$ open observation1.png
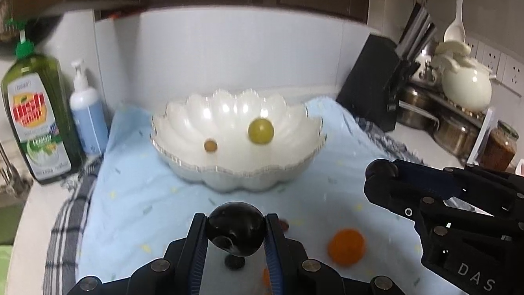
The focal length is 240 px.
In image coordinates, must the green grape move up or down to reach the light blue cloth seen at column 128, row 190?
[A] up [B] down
[B]
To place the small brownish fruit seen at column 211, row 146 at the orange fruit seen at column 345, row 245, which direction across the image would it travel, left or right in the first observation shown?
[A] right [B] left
[A]
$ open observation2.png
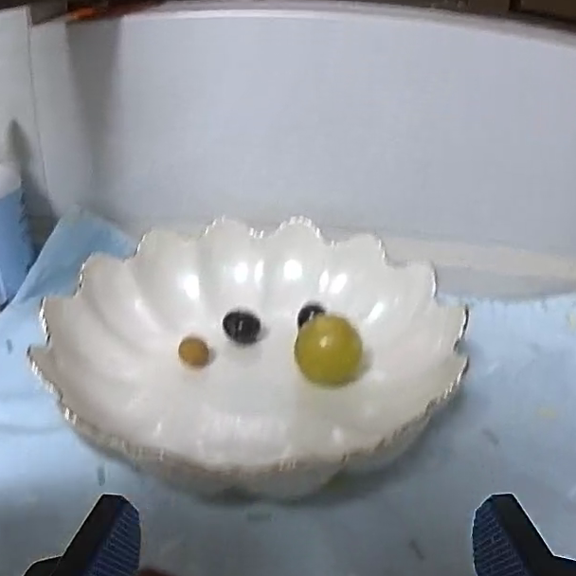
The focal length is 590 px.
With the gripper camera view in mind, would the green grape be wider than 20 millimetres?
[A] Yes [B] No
[A]
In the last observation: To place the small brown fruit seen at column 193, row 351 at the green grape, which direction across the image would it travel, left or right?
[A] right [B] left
[A]
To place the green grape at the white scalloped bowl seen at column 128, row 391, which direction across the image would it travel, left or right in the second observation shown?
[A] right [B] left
[B]
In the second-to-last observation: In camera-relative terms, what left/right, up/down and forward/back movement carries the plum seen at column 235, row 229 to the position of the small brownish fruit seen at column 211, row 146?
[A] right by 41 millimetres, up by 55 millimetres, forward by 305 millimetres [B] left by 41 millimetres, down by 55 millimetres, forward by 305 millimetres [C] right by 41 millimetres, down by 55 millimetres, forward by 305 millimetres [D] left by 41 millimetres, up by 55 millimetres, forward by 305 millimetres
[D]
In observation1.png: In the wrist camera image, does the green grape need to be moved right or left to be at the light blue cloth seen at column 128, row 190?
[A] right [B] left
[B]
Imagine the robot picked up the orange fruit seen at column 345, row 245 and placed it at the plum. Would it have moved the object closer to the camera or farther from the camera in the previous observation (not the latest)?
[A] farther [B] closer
[B]
